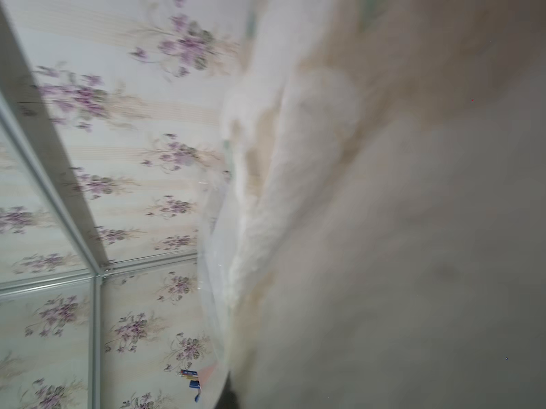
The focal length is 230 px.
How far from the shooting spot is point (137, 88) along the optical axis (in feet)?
1.258

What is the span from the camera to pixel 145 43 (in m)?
0.337

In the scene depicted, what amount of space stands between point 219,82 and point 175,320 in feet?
2.587

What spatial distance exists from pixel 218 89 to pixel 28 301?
2.924ft

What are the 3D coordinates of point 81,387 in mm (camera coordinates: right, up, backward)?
(-574, -510, -651)

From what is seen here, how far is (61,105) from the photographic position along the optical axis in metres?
0.362

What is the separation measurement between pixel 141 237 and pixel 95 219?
0.168 meters

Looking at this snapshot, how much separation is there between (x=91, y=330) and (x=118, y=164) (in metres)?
0.564

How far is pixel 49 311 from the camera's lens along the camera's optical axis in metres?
0.703

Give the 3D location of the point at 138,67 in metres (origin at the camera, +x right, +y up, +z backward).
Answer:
(-0.221, 0.209, -0.359)

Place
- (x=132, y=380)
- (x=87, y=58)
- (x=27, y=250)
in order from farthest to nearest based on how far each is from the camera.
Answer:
(x=132, y=380) → (x=27, y=250) → (x=87, y=58)

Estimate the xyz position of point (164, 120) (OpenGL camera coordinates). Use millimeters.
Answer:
(-220, 159, -449)

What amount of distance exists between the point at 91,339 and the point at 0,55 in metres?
0.745

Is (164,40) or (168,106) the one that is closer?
(164,40)

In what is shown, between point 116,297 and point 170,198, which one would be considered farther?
point 116,297

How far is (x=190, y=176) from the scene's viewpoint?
60.2 centimetres

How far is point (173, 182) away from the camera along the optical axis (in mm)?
601

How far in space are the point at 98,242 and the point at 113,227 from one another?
0.264ft

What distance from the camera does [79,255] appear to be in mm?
642

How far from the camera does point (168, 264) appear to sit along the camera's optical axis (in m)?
0.919

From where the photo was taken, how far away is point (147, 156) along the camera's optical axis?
1.659 ft

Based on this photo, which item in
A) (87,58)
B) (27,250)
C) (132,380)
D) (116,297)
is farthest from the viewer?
(116,297)

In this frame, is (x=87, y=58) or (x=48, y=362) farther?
(x=48, y=362)
